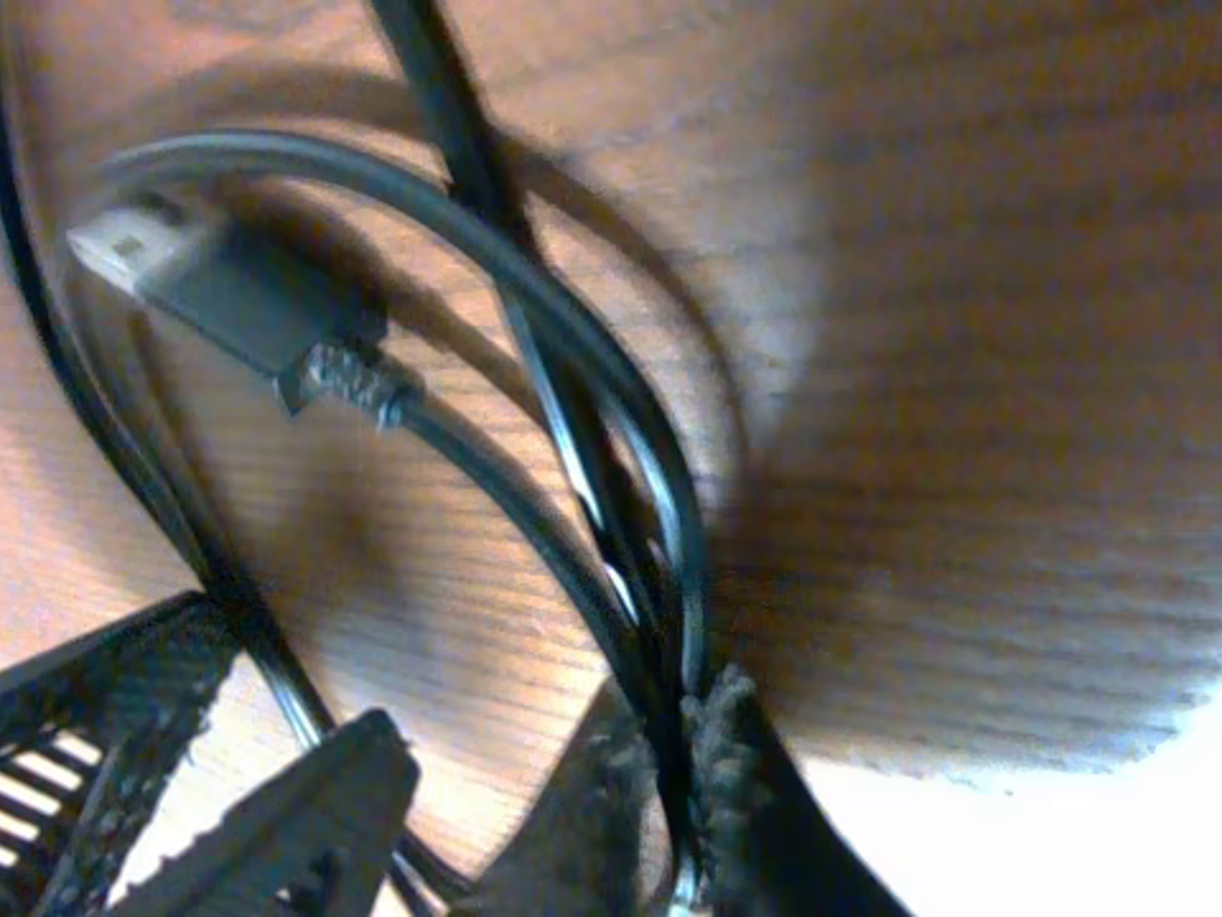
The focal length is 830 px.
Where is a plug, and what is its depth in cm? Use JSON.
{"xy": [164, 245], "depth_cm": 9.2}
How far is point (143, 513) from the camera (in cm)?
15.1
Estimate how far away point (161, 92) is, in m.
0.092
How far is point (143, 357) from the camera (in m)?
0.123
